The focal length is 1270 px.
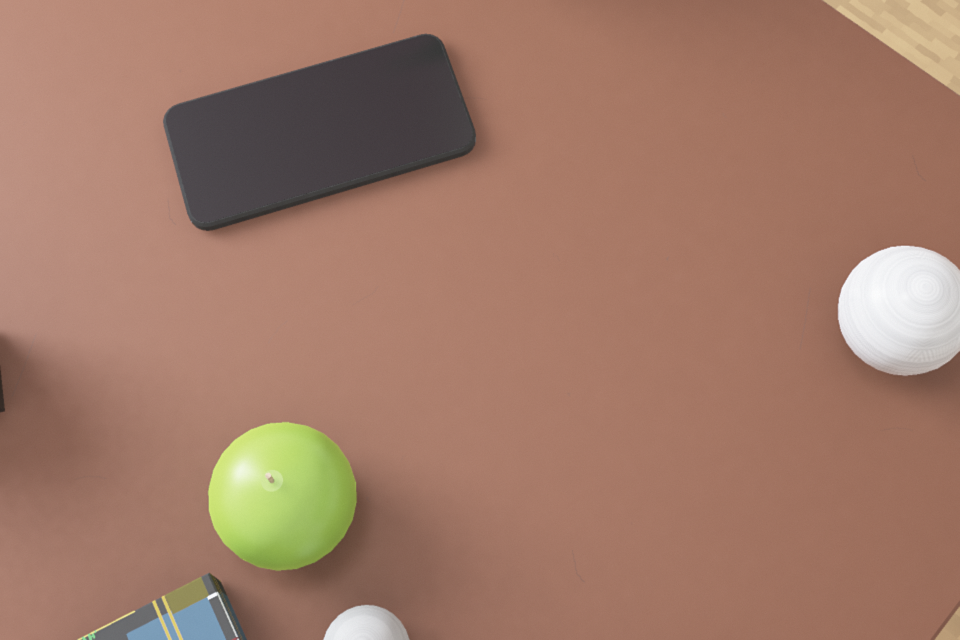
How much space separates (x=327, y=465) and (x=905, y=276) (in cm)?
28.1

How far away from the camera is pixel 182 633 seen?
22.53 inches

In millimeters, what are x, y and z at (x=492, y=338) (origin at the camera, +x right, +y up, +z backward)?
(6, -9, -648)

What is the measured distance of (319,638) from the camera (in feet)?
1.961

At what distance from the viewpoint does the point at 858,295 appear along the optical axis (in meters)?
0.603

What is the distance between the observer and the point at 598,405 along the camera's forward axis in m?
0.635

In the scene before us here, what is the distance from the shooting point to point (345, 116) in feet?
2.242

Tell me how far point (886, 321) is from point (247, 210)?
32.5 centimetres

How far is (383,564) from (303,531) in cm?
6.2

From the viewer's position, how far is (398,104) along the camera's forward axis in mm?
685

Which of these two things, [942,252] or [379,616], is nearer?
[379,616]

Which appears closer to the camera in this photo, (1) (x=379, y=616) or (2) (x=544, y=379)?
(1) (x=379, y=616)

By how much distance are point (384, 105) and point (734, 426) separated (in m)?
0.252

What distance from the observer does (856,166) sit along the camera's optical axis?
67.9 cm

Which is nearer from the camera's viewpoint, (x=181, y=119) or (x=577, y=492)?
(x=577, y=492)

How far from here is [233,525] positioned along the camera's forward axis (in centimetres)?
56.3

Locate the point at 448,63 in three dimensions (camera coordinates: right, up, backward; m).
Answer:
(-0.017, 0.140, -0.694)
